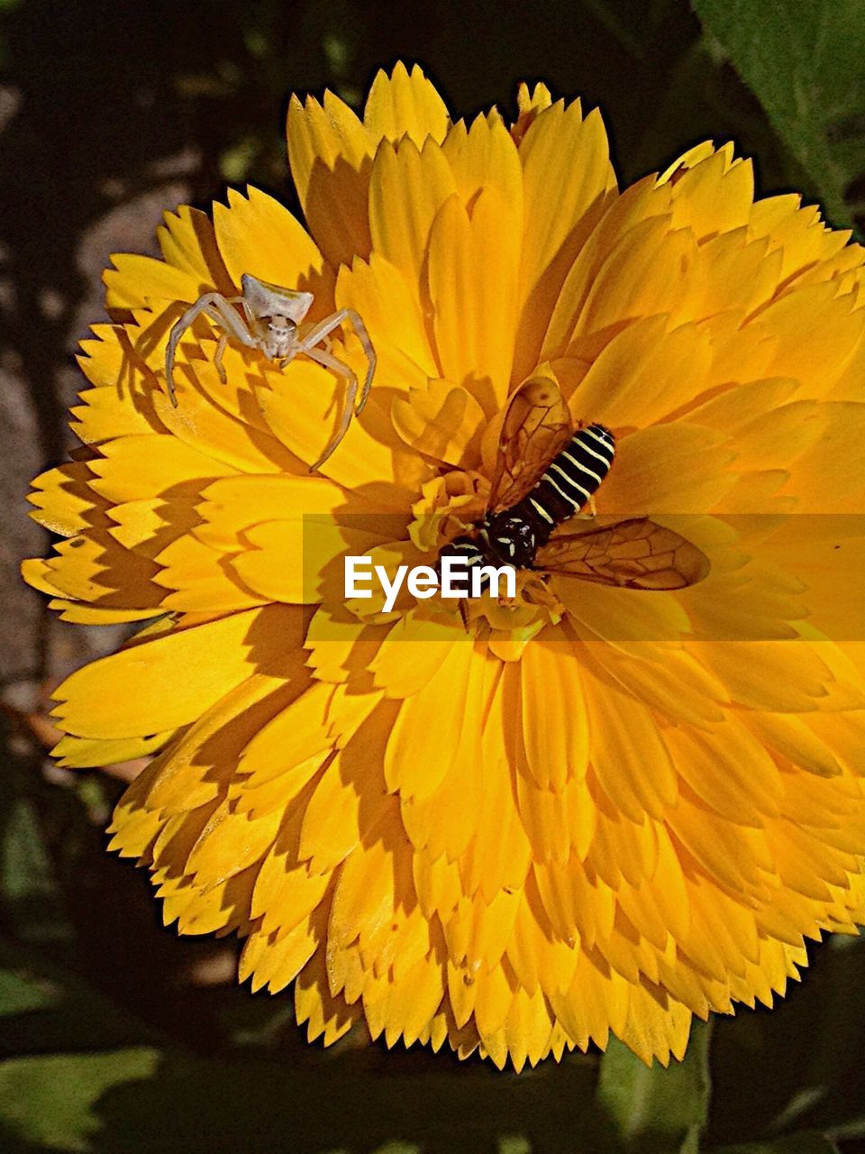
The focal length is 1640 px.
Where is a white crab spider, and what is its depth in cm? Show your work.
Position in the image: (278, 337)
Opposite edges: (193, 305), (373, 371)
Size in pixels = sqrt((373 - 193)^2 + (371 - 305)^2) = 192 px
Physical size ≈ 1.2 cm
Distance = focal length * physical size / size in pixels = 1640 * 1.2 / 192 = 10.2 cm
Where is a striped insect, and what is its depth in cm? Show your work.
Position in the image: (559, 498)
Opposite edges: (499, 449), (682, 588)
Size in pixels = sqrt((682 - 499)^2 + (588 - 449)^2) = 230 px
Physical size ≈ 1.6 cm
Distance = focal length * physical size / size in pixels = 1640 * 1.6 / 230 = 11.4 cm
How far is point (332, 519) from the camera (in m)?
0.113
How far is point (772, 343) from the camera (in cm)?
10.5
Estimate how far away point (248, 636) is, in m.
0.113
